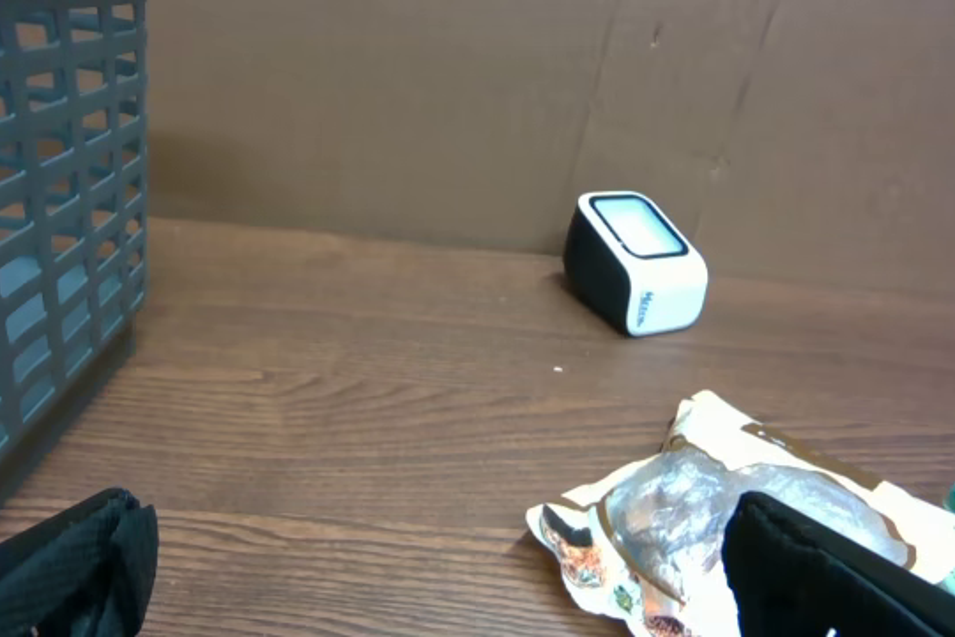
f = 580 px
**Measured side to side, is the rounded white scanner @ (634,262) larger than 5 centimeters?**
yep

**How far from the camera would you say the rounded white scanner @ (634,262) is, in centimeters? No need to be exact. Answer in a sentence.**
Measured from the camera, the rounded white scanner @ (634,262) is 47 centimeters away.

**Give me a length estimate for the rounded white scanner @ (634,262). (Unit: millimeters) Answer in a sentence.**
At full length, the rounded white scanner @ (634,262) measures close to 143 millimeters.

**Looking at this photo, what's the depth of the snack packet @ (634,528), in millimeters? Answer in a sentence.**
The estimated depth of the snack packet @ (634,528) from the camera is 284 millimeters.

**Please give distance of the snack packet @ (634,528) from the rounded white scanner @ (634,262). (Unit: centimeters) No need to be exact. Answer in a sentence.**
Measured point to point, the snack packet @ (634,528) and the rounded white scanner @ (634,262) are 25 centimeters apart.

